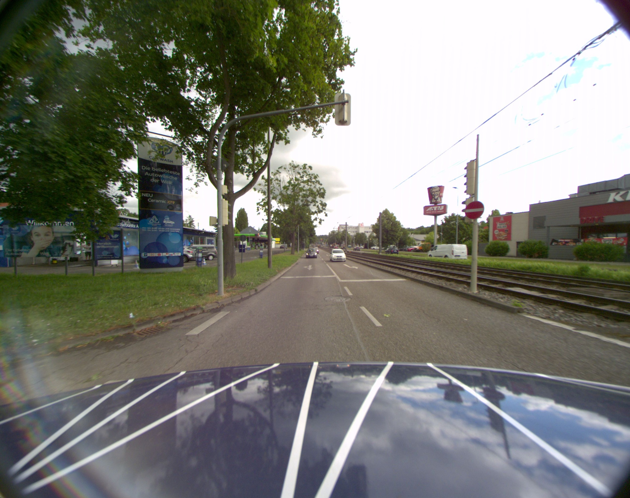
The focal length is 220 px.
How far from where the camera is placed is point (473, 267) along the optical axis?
15.3 meters

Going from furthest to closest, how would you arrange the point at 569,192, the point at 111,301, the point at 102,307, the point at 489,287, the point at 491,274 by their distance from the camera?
the point at 569,192, the point at 491,274, the point at 489,287, the point at 111,301, the point at 102,307

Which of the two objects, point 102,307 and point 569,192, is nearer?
point 102,307

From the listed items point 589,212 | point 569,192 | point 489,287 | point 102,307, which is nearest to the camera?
point 102,307

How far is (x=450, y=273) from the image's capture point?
479 inches

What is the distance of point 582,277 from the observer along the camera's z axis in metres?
9.84

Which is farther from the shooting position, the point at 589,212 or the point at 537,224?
the point at 537,224

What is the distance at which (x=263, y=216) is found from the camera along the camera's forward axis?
4120 centimetres

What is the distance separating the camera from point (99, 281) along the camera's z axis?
1017 cm

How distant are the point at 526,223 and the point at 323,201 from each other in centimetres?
3067

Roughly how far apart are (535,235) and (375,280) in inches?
1432

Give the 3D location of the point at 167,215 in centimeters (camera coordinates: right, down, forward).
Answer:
(-838, -200, 1249)

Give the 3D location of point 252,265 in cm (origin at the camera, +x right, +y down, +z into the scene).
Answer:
(-510, 112, 1766)

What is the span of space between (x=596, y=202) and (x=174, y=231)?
43.3 meters

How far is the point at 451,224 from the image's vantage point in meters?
50.4

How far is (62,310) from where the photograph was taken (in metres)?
5.45

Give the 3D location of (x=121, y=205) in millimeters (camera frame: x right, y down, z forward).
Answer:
(-6521, -1543, 7420)

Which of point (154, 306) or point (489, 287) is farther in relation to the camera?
point (489, 287)

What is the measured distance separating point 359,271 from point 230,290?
8235 mm

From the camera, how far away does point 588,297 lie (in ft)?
20.4

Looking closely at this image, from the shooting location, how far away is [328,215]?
3738cm

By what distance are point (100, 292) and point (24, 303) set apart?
65.4 inches

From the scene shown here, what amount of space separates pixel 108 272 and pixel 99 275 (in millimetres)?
2803
